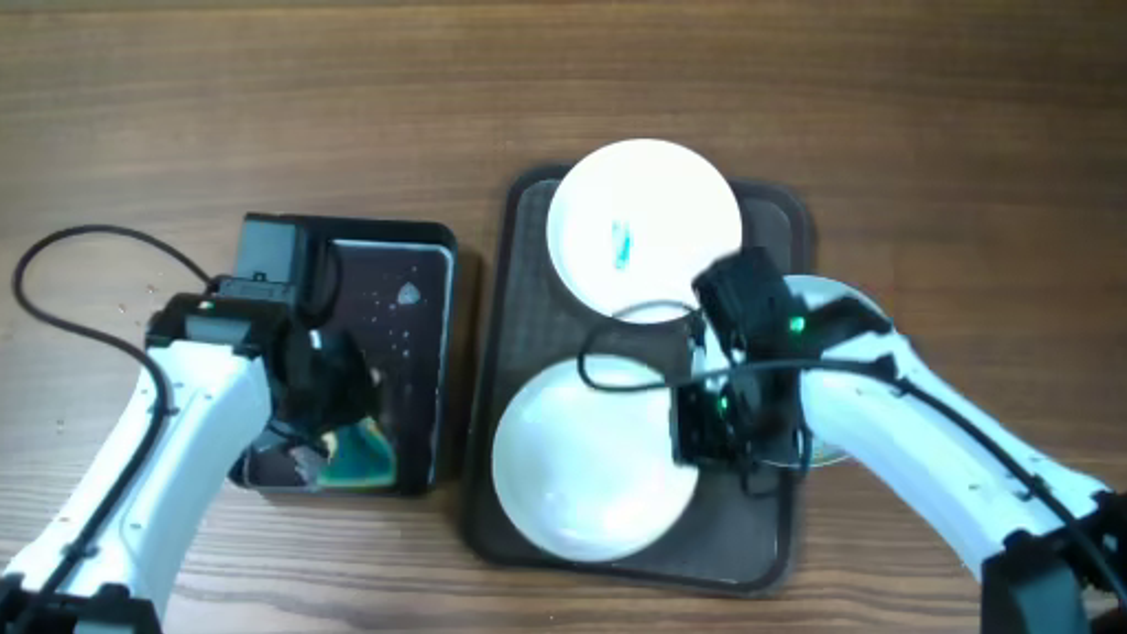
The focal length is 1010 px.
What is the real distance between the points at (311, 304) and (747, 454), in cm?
34.1
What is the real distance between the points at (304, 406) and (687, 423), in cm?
28.8
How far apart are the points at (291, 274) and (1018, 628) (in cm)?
47.3
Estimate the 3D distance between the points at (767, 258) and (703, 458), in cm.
16.4
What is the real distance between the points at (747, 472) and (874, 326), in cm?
22.1
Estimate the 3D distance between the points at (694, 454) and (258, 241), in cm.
35.3
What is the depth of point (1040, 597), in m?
0.430
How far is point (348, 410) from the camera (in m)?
0.762
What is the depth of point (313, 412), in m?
0.734
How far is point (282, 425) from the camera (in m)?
0.763
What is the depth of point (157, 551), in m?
0.466
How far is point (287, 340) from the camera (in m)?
0.597
